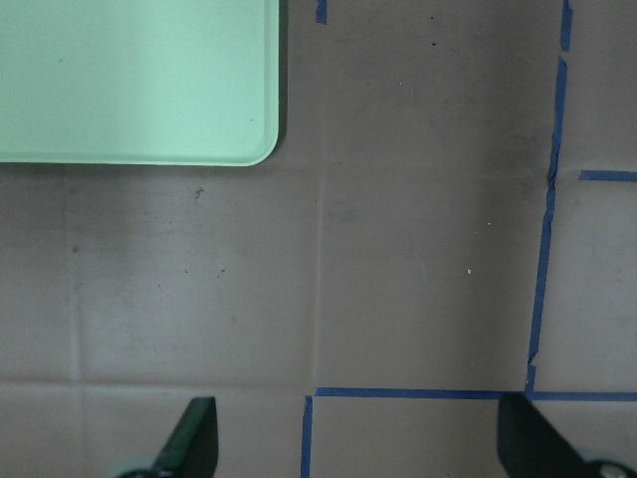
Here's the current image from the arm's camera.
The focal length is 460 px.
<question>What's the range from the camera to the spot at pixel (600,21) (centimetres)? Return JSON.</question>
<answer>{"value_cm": 44.5}</answer>
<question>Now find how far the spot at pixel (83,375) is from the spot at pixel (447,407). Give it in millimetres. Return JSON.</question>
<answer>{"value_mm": 393}</answer>
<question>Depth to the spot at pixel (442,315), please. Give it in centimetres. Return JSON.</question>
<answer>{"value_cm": 48.7}</answer>
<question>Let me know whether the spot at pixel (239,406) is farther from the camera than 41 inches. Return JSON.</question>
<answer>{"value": false}</answer>
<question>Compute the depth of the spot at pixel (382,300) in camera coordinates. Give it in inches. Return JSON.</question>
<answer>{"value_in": 19.0}</answer>
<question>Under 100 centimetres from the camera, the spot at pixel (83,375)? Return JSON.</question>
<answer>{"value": true}</answer>
